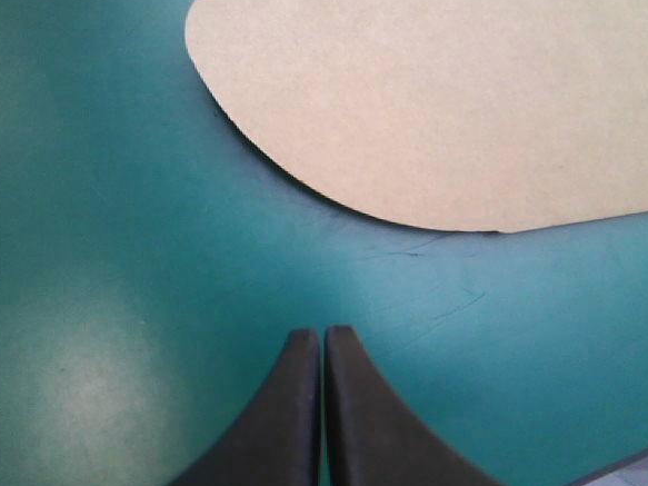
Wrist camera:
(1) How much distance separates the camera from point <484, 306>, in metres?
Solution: around 0.183 m
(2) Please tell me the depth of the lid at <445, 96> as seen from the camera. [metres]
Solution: around 0.186 m
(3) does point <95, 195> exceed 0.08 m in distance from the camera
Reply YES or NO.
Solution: YES
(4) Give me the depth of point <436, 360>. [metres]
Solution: around 0.182 m
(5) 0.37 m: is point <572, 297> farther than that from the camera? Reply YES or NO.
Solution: NO
